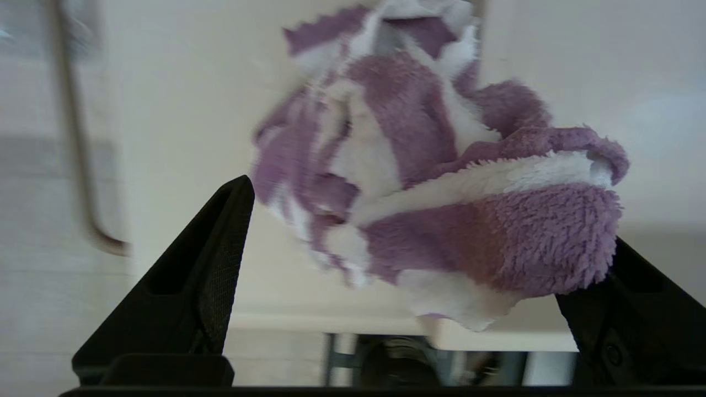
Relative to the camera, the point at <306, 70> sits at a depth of 231mm.
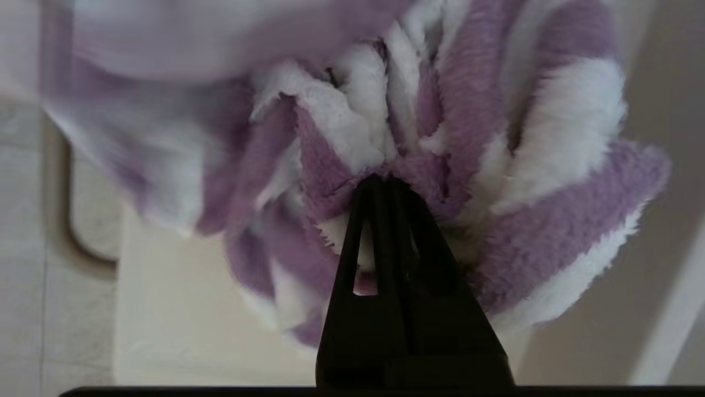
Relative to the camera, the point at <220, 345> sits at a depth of 183mm.
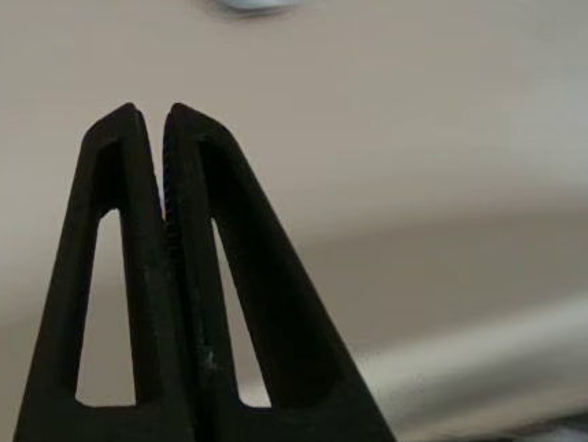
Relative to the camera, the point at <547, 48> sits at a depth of 569mm.
